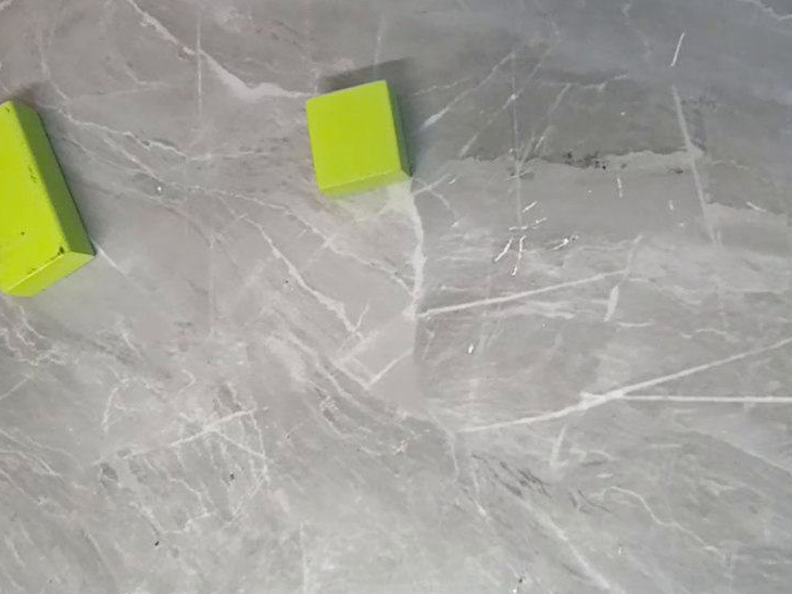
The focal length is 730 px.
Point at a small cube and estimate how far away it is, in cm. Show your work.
Position in the image: (355, 130)
Edge pixels: (344, 89), (366, 189)
Span in the image = sqrt((366 - 344)^2 + (189 - 89)^2) = 102 px
Actual span ≈ 3.3 cm
Depth = focal length * actual span / span in the image = 730 * 3.3 / 102 = 23.6 cm
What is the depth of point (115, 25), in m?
0.28
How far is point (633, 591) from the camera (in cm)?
23.4
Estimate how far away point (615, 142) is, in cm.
25.0
